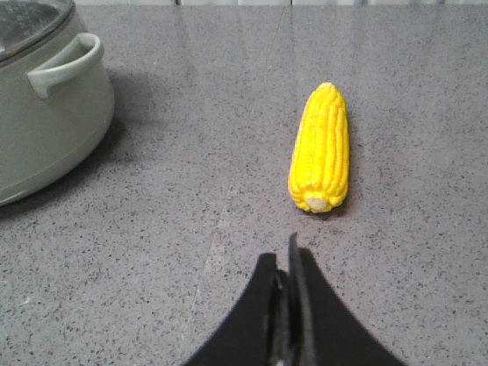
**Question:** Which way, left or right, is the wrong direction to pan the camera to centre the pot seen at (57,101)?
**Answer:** right

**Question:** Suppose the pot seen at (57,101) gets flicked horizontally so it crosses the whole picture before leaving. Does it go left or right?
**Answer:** right

